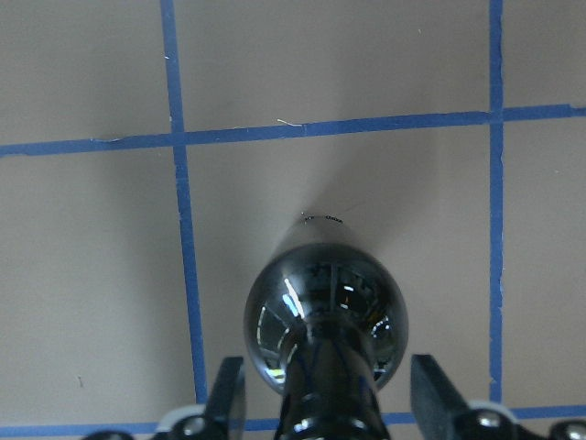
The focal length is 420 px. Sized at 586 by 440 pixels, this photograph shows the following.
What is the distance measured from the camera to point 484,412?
0.111 metres

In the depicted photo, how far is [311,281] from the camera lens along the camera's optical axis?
0.175 metres

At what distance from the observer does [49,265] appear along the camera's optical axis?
0.346 meters

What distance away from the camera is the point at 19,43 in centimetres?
32.4

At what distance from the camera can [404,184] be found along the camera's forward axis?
32.5 centimetres

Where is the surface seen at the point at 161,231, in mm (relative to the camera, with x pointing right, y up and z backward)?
(-109, -11, -338)

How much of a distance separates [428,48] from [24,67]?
0.309 metres

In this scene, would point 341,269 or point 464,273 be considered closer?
point 341,269

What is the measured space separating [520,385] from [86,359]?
0.359 meters

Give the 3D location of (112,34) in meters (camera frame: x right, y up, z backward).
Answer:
(-0.141, 0.139, -0.320)

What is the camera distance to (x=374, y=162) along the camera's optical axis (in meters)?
0.324

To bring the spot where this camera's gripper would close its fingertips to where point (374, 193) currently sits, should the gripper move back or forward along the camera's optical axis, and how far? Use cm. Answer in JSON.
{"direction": "forward", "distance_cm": 16.7}

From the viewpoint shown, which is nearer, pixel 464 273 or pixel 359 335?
pixel 359 335

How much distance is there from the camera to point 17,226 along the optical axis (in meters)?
0.343

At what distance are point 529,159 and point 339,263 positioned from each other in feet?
0.717

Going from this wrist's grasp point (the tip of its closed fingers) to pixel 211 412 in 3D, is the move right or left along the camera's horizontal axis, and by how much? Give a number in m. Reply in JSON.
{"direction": "left", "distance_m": 0.035}

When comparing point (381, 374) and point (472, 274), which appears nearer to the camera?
point (381, 374)

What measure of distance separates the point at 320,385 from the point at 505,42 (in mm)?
296

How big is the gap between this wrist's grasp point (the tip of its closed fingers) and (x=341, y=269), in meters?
0.043

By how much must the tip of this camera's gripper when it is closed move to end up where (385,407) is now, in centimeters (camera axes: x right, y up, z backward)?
(6.1, -9.7, -19.0)

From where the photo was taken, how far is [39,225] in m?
0.342

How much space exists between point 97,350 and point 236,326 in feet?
0.394

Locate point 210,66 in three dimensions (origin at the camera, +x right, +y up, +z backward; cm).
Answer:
(-6.7, 11.4, -32.0)

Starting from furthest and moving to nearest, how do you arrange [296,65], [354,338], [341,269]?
[296,65] > [341,269] > [354,338]

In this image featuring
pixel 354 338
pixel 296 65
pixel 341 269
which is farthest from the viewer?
pixel 296 65

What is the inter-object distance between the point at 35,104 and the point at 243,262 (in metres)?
0.204

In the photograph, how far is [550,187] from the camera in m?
0.321
